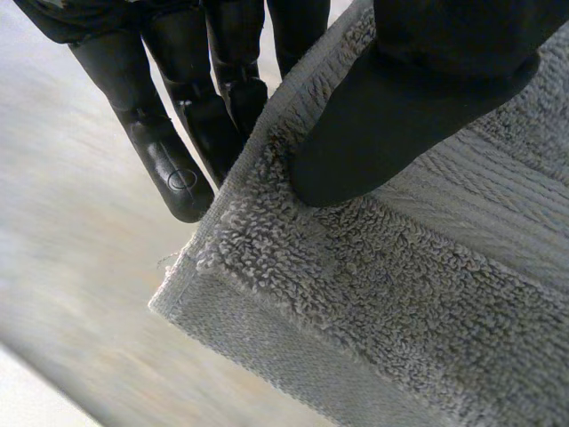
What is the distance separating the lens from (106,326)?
56.4 cm

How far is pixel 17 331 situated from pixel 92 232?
0.682 feet

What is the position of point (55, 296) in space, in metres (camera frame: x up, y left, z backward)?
(-0.136, 0.389, -0.586)

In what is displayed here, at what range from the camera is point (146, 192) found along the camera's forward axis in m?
0.593

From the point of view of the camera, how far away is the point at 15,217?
24.62 inches

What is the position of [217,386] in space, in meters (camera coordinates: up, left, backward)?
(-0.256, 0.102, -0.522)

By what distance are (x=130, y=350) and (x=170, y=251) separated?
167mm

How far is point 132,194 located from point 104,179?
64mm

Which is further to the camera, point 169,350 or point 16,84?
point 16,84

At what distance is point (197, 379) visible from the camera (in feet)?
1.732

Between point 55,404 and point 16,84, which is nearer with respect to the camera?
point 55,404

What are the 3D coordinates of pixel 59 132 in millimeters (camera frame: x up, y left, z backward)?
(156, 422, -645)

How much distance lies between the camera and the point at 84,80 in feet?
2.162

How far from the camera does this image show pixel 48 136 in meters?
0.647

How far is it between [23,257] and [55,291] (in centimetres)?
9.2

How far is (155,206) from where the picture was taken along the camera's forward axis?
0.586m

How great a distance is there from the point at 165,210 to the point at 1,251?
1.037ft

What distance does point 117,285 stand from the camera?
0.573 meters

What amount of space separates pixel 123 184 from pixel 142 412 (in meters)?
0.369

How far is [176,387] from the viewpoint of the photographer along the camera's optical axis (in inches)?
20.90

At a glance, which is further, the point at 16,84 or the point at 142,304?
the point at 16,84
